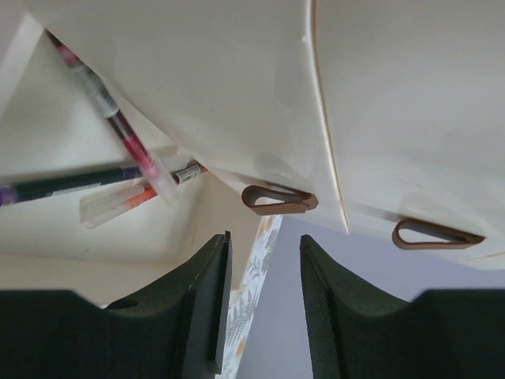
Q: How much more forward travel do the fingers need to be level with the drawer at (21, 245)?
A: ~1.3 cm
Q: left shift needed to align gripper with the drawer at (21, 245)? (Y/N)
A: Y
